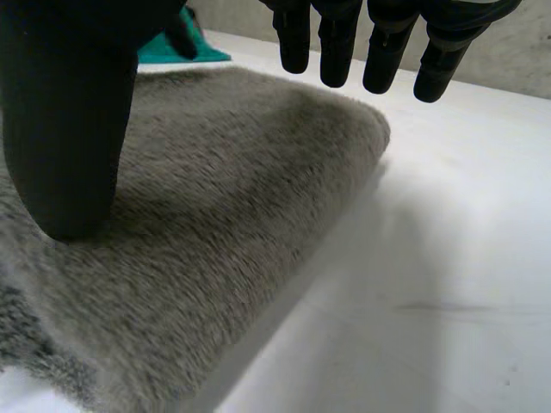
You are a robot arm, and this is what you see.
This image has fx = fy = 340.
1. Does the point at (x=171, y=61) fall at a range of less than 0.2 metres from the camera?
No
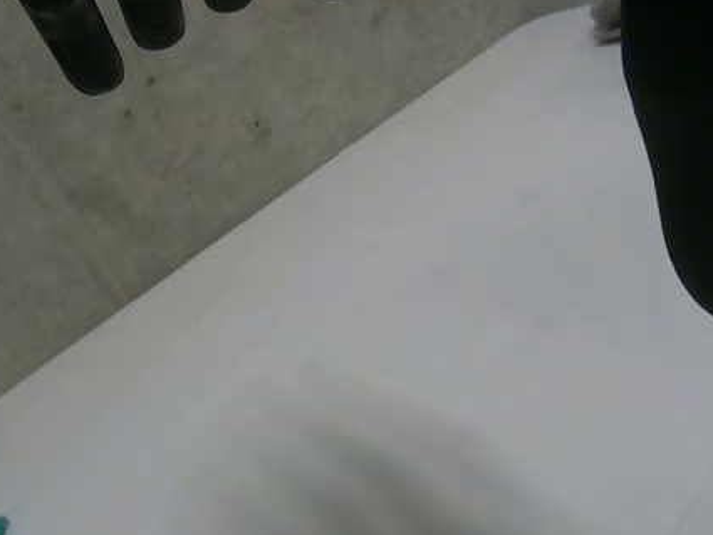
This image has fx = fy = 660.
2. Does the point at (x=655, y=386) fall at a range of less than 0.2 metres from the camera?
No
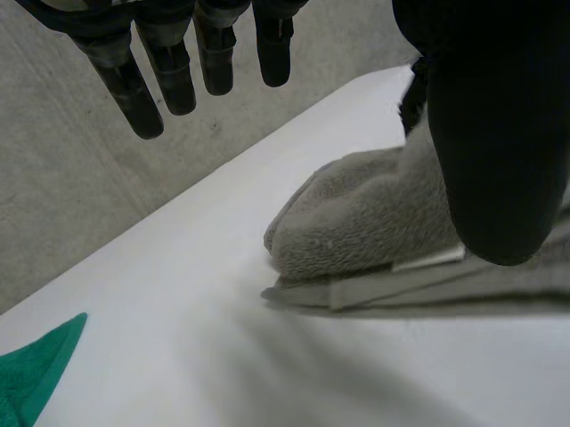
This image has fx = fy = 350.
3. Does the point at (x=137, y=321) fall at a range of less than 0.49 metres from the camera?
Yes
